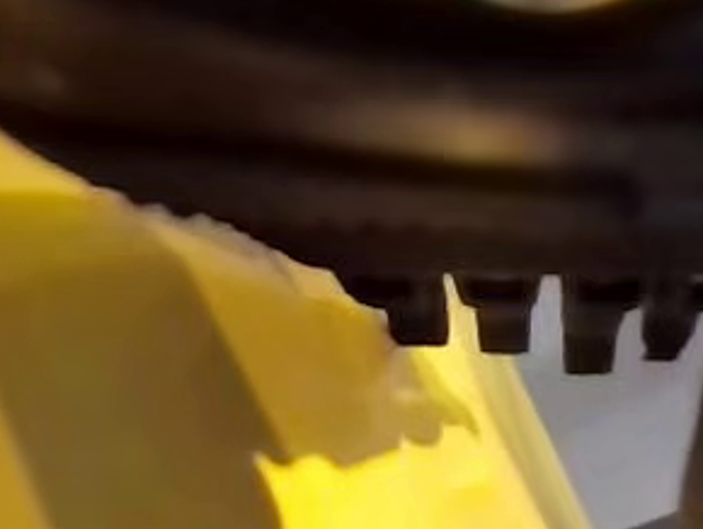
which nearer point [425, 224] vs point [425, 435]: point [425, 224]
range to point [335, 304]: 18.3 cm
closer: point [444, 435] or point [190, 183]: point [190, 183]
point [650, 175] z-depth: 5.4 cm
